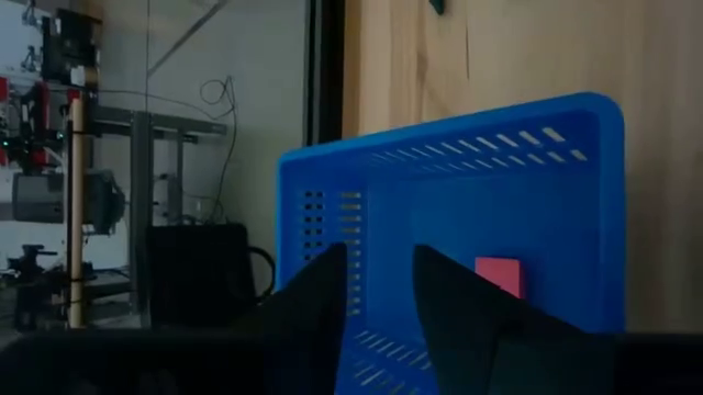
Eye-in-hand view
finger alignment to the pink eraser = 0.051 metres right, 0.023 metres down
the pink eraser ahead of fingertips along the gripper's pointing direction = 0.034 metres
